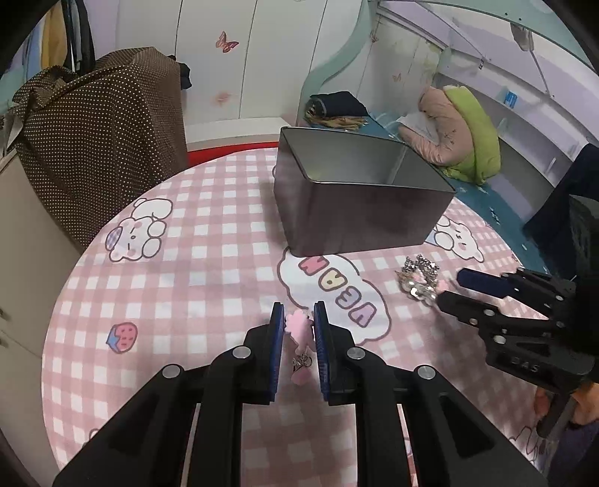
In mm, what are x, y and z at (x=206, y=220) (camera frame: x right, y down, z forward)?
(-84, -27, 193)

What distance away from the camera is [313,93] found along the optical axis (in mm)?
1237

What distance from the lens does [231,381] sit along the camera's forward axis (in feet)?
0.21

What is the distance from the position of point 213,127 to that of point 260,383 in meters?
1.34

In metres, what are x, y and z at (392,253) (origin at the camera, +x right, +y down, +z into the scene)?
(0.085, 0.002, 0.203)

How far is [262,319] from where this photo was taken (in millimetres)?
144

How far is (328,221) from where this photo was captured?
159 mm

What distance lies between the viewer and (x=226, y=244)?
18.0 centimetres

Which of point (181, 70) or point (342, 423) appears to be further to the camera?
point (181, 70)

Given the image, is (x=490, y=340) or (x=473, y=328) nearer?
(x=490, y=340)

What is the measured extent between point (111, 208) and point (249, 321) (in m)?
0.69

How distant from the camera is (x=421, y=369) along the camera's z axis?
0.222 ft

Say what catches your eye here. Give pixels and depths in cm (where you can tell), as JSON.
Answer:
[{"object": "pink checked tablecloth", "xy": [195, 300], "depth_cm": 14.4}, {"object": "brown dotted bag", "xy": [101, 131]}, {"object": "pink charm earring", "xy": [300, 339], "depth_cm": 12.2}, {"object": "grey metal tin", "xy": [359, 202], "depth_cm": 15.1}]

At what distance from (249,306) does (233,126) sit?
4.158ft

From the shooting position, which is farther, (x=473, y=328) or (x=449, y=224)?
(x=449, y=224)

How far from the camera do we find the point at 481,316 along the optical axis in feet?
0.39

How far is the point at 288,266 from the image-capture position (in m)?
0.17

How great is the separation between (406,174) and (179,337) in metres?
0.27
